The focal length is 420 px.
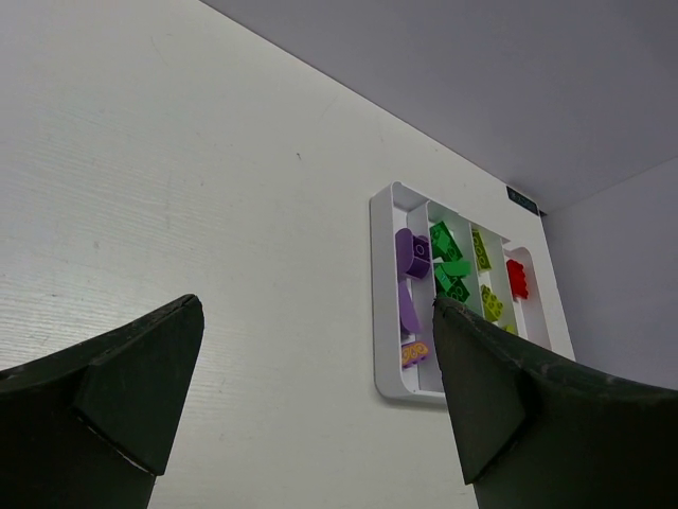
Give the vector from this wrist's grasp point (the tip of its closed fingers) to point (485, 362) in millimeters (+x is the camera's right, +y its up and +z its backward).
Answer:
(42, -8, 52)

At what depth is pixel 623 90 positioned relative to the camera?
0.628 metres

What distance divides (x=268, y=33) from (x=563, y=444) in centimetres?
60.2

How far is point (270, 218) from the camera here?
45.7 cm

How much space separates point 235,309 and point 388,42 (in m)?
0.417

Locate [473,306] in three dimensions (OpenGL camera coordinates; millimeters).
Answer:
(198, -67, -579)

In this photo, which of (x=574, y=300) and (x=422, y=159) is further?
(x=574, y=300)

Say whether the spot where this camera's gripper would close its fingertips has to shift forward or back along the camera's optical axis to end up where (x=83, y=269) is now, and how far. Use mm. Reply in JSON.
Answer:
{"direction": "forward", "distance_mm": 180}

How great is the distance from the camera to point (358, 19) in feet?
1.755

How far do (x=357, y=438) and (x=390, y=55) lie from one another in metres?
0.498

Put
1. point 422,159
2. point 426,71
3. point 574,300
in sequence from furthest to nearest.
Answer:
point 574,300 → point 422,159 → point 426,71

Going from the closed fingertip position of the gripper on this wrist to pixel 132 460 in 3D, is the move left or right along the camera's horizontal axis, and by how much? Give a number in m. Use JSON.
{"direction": "left", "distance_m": 0.042}

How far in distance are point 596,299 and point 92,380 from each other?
0.911m

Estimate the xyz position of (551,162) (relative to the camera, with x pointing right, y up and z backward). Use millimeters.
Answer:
(414, 180, -776)

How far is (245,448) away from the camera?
353 mm

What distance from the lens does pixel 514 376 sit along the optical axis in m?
0.082

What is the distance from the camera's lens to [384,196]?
0.541 meters

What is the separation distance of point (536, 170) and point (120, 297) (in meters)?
0.760

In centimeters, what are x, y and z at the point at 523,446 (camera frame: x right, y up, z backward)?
(3.7, -3.6, -7.9)

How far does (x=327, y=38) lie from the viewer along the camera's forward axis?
1.839 ft

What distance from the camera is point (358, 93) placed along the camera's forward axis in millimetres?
640

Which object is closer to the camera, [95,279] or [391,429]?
[95,279]

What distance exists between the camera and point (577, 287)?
2.734ft

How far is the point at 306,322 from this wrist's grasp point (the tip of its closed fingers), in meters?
0.291

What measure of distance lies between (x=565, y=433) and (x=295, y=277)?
392 mm

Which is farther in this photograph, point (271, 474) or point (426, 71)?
point (426, 71)

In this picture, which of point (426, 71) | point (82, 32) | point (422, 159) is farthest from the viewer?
point (422, 159)
